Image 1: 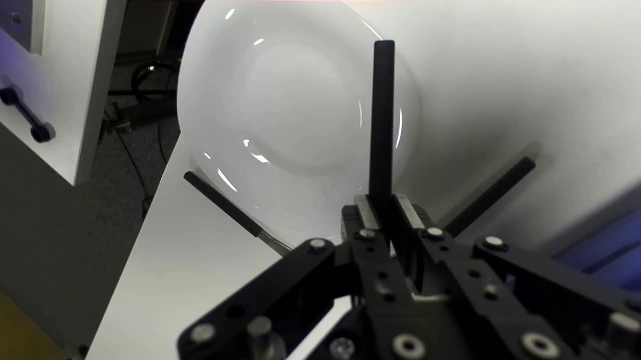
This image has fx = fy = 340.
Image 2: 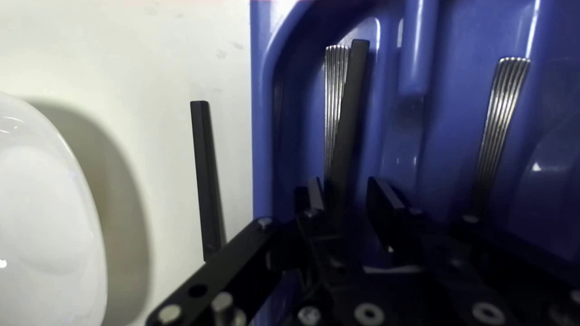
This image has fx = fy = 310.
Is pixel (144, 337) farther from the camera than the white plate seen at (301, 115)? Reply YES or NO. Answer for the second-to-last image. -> YES.
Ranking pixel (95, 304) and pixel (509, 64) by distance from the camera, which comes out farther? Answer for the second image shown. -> That would be pixel (95, 304).
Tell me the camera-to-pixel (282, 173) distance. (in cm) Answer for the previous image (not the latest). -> It's about 35.0 centimeters away.
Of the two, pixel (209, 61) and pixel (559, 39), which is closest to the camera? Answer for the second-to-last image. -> Pixel (559, 39), I think.
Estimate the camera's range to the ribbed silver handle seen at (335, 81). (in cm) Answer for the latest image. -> Somewhere near 17.0 centimeters.
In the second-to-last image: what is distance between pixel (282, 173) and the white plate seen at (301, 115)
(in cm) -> Somewhere around 6.5 centimeters.
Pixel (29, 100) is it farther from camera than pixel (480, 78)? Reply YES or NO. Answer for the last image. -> YES.
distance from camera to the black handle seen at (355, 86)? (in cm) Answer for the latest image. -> 16.4 centimeters.
